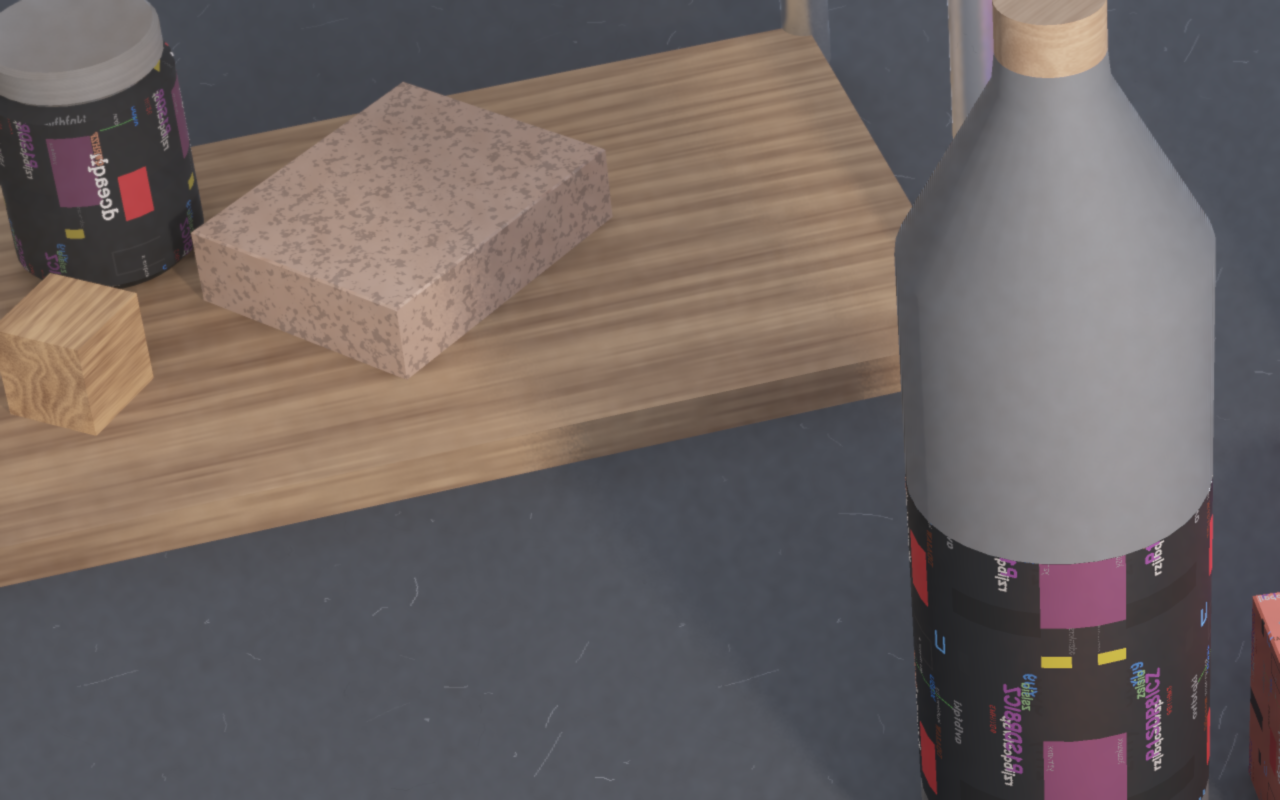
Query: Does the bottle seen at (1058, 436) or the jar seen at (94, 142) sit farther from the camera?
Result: the jar
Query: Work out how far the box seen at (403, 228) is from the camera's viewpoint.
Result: 4.4 feet
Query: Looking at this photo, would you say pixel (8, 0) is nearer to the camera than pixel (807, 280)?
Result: no
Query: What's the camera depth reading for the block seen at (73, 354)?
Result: 4.2 feet
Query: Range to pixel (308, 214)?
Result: 4.5 feet
